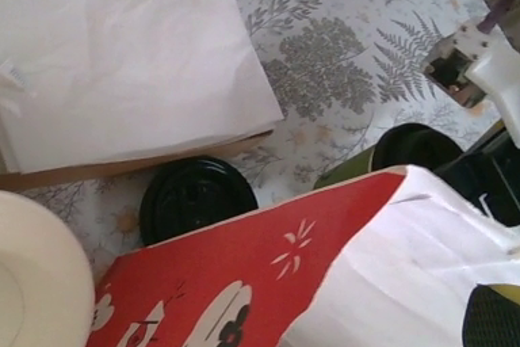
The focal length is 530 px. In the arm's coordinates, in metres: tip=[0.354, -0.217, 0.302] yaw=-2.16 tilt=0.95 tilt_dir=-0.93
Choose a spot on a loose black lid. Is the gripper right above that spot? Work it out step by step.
Loose black lid: pixel (195, 197)
Spot straight below the gripper: (52, 337)
Gap right in the image ≈ 0.110 m
Gap up in the image ≈ 0.098 m
Image right, in the arm's axes = (cos(yaw), sin(yaw)) = (cos(-2.16), sin(-2.16)) = (-0.556, -0.831)
Image up, in the arm's axes = (-sin(yaw), cos(yaw)) = (0.831, -0.556)
Move = gap right × image right + gap up × image up = 0.110 × (-0.556, -0.831) + 0.098 × (0.831, -0.556) = (0.020, -0.146) m
Target = tip + move = (0.354, -0.217) + (0.020, -0.146) = (0.374, -0.363) m
Length of the move = √(0.020² + (-0.146)²) = 0.147 m
Lined up (within 0.02 m)? 0.147 ≥ 0.02, so no
